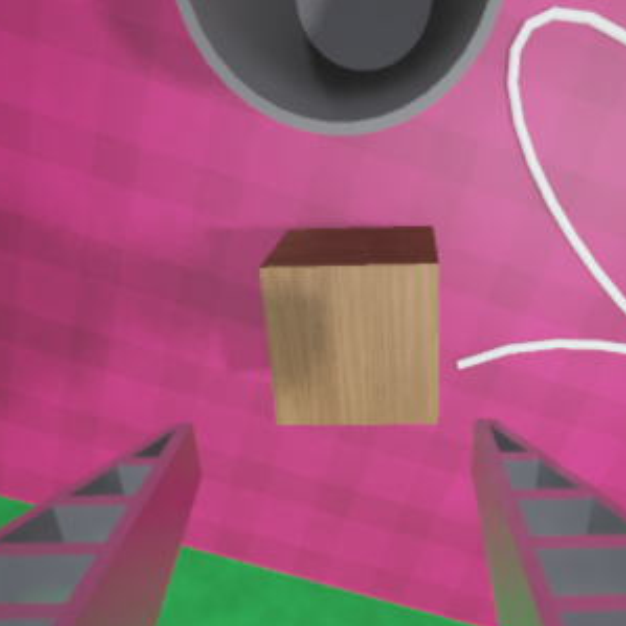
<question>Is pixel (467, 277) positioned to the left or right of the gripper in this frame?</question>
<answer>It's right for pixel (467, 277).</answer>
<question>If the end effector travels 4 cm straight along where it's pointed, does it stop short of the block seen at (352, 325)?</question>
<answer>yep</answer>
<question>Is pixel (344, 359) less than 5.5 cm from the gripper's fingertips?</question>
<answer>nope</answer>
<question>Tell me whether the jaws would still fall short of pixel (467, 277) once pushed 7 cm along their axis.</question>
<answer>yep</answer>
